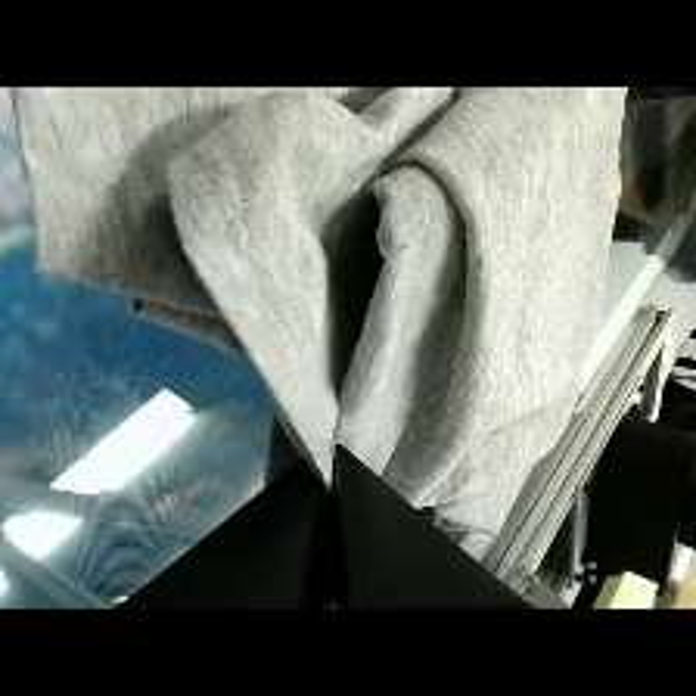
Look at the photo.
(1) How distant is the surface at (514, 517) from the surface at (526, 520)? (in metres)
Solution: 0.018 metres.
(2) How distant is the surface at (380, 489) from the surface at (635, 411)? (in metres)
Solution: 0.598 metres.
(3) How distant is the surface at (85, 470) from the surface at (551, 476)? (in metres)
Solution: 0.456 metres.
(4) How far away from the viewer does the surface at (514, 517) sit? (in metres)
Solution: 0.552 metres.
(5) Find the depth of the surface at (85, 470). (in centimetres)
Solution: 20.6 centimetres.
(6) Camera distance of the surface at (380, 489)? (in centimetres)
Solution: 14.0 centimetres.
